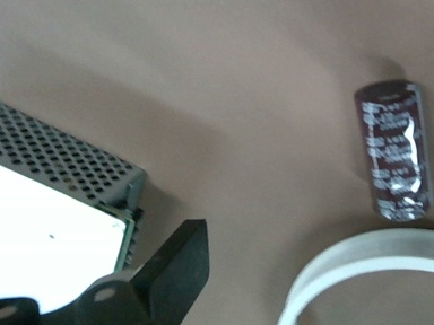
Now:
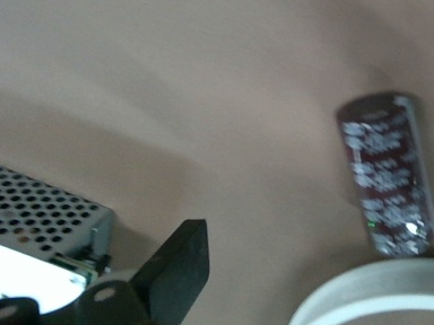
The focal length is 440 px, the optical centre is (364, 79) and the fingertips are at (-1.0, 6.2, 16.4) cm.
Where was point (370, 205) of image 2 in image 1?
[378, 174]
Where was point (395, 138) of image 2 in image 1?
[404, 117]
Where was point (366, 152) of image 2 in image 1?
[379, 128]
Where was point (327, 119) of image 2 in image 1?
[345, 98]
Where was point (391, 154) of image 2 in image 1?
[400, 131]
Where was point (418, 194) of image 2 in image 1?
[420, 168]
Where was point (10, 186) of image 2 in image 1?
[57, 143]
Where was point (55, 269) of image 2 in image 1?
[100, 214]
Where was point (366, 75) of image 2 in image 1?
[381, 64]
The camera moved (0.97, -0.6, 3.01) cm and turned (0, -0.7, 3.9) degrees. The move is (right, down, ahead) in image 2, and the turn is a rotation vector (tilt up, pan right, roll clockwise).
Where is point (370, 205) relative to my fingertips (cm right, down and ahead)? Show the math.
Same point in image 1: (378, 174)
Lens distortion: small
Corrected for the turn = (378, 174) rotated by (0, 0.7, -3.9) degrees = (390, 173)
Disparity in y = 173 - 205 = -32 px
Pixels from centre = 173 - 79 = 94 px
Depth = (focal length * move down - pixels from centre * move ahead) / disparity = (440 * (-0.6) - 94 * 3.01) / (-32) = (-264 - 282.94) / (-32) = -546.94 / (-32) = 17.1 cm
Right of the camera = (x - centre x) * depth / focal length = (370 - 364) * 17.1 / 440 = 0.2 cm
Down from the camera = (y - centre y) * depth / focal length = (205 - 79) * 17.1 / 440 = 4.9 cm
Offset = (right, down, depth) - fingertips = (0.2, 4.9, 17.1) - (-1.0, 6.2, 16.4) = (1.2, -1.3, 0.7) cm
Would the fingertips close on that exact spot? maybe
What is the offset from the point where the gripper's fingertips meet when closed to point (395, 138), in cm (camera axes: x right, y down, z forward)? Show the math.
Same point in image 1: (404, 117)
Lens distortion: small
Corrected for the turn = (404, 117) rotated by (0, 0.7, -3.9) degrees = (412, 114)
Disparity in y = 114 - 138 = -24 px
Pixels from centre = 114 - 79 = 35 px
Depth = (focal length * move down - pixels from centre * move ahead) / disparity = (440 * (-0.6) - 35 * 3.01) / (-24) = (-264 - 105.35) / (-24) = -369.35 / (-24) = 15.4 cm
Right of the camera = (x - centre x) * depth / focal length = (395 - 364) * 15.4 / 440 = 1.1 cm
Down from the camera = (y - centre y) * depth / focal length = (138 - 79) * 15.4 / 440 = 2.1 cm
Offset = (right, down, depth) - fingertips = (1.1, 2.1, 15.4) - (-1.0, 6.2, 16.4) = (2.1, -4.1, -1.0) cm
Would the fingertips close on that exact spot? no
